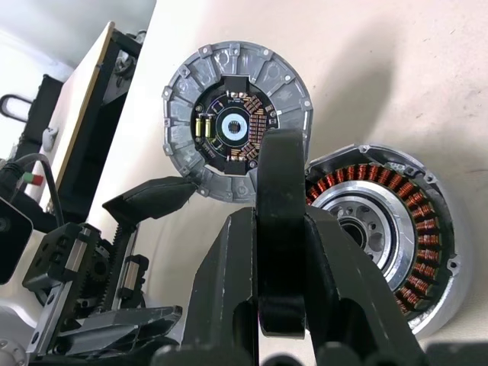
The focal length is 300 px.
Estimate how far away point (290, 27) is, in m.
0.291
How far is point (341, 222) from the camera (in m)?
0.161
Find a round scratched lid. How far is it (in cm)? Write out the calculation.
Position in the image: (234, 91)
Endpoints: (174, 166), (294, 70)
Size in pixels = sqrt((294 - 174)^2 + (166 - 70)^2) = 154 px
Physical size: about 9.8 cm
Distance = focal length * physical size / size in pixels = 300 * 9.8 / 154 = 19.1 cm
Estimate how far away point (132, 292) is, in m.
0.193
